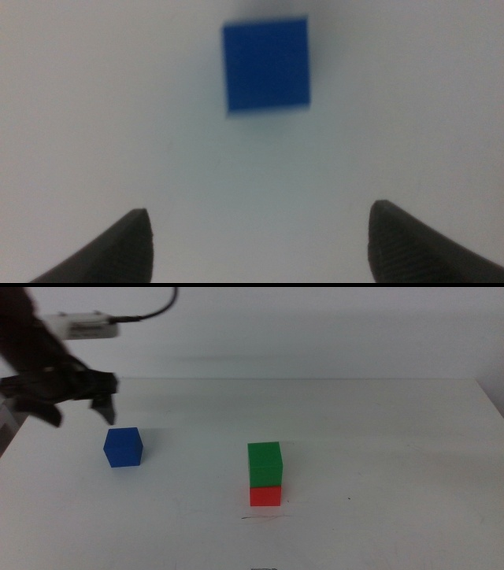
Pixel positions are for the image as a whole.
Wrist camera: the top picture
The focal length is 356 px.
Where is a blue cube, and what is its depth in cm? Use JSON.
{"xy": [264, 65], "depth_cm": 19.8}
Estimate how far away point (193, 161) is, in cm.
25.7
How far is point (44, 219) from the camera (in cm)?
25.7
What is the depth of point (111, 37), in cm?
24.4
